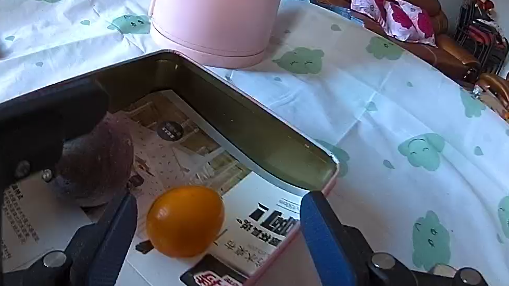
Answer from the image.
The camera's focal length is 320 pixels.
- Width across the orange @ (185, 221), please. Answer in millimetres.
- About 37mm.
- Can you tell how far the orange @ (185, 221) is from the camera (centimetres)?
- About 13.7cm.
